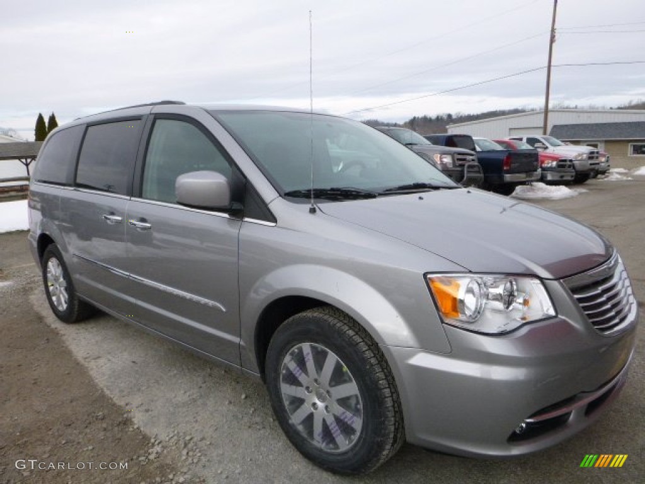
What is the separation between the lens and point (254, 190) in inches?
100

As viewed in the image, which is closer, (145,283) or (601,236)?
(601,236)

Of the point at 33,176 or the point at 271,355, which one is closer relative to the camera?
the point at 271,355

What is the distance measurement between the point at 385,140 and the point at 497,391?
7.55 ft

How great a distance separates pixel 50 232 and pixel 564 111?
6347 centimetres

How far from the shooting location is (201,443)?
2.61 metres

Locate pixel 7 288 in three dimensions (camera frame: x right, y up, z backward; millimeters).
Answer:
(-3533, -526, -5727)

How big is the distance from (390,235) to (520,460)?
1255 millimetres

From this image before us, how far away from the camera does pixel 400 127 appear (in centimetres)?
1368

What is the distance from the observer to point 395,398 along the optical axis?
204 centimetres

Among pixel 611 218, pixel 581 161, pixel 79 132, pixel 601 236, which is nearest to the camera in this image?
pixel 601 236

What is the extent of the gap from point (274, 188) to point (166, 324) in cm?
120

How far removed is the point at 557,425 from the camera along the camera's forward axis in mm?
1993

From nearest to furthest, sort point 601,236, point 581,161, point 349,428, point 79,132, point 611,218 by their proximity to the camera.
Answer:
1. point 349,428
2. point 601,236
3. point 79,132
4. point 611,218
5. point 581,161

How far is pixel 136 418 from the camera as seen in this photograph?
2.87 metres

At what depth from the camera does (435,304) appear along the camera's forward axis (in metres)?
1.92

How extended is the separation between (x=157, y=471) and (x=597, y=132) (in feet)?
181

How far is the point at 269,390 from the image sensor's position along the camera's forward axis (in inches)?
99.3

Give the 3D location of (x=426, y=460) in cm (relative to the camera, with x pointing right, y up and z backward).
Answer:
(49, -103, -242)

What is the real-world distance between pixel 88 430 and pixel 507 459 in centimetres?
214

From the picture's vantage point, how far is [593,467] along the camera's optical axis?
2.29 meters

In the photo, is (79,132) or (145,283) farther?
(79,132)

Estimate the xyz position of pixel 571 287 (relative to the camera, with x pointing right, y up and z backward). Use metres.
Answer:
(0.99, -0.18, -2.03)
